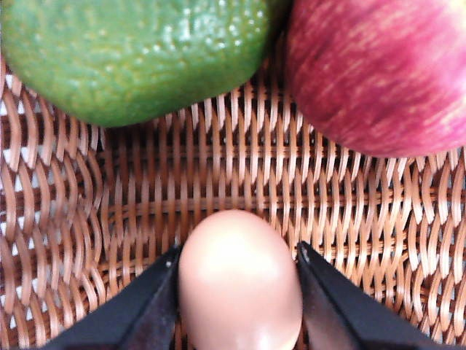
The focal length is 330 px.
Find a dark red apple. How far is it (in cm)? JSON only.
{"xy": [376, 67], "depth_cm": 7.0}
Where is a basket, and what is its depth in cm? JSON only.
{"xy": [96, 200], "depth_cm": 12.9}
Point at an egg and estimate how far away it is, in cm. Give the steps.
Location: (240, 295)
Opposite edges: (178, 280), (298, 280)
Size in pixels = 298 - 178 = 120 px
Real size: about 3.9 cm
Depth = focal length * real size / size in pixels = 330 * 3.9 / 120 = 10.7 cm
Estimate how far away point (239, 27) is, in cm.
8.5
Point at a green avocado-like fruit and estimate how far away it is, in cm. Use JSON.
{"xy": [117, 62], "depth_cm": 7.9}
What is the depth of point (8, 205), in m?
0.108
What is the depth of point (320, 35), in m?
0.077
